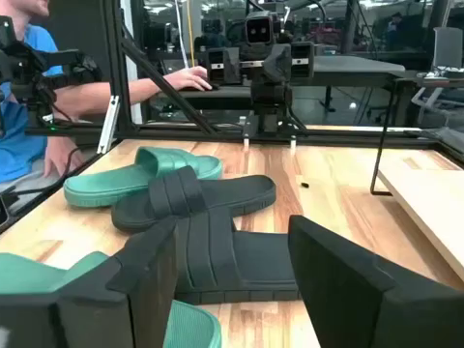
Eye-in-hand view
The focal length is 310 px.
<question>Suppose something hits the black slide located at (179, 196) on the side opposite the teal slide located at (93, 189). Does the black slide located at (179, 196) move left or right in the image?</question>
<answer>Left</answer>
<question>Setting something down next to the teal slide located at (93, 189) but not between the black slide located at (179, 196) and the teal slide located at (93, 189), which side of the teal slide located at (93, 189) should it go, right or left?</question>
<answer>Left</answer>
